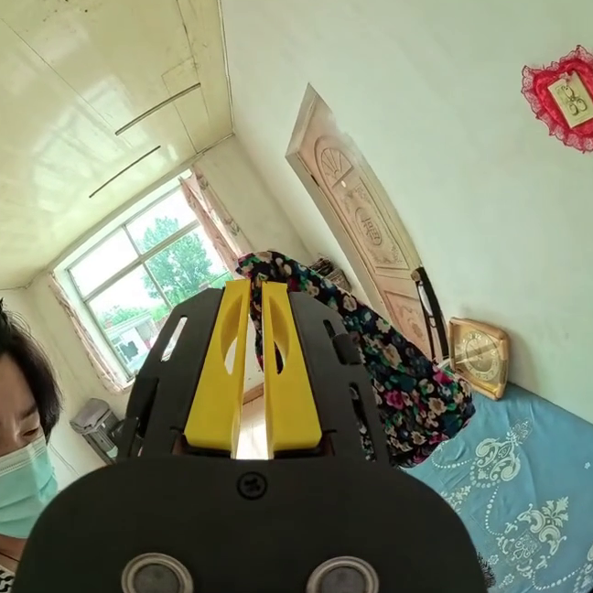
Need depth of pixel (213, 384) from the camera. I need it in feet. Just the number. 0.2
Tell me how far into the scene pixel (192, 427) sits, measured from the camera. I need it in feet. Just the number. 0.2
Is pixel (278, 118) more than 3 ft from where the picture was taken? (yes/no) Yes.
i need the depth for pixel (112, 356)
I need it in feet. Just the number. 9.8
4.7 ft: is pixel (135, 335) farther than that from the camera? (yes/no) Yes.
distance from camera to pixel (139, 218) (feet)? Just the number. 9.7
I'd like the distance from the camera to pixel (220, 278). I need it in feet. Just the number. 10.5
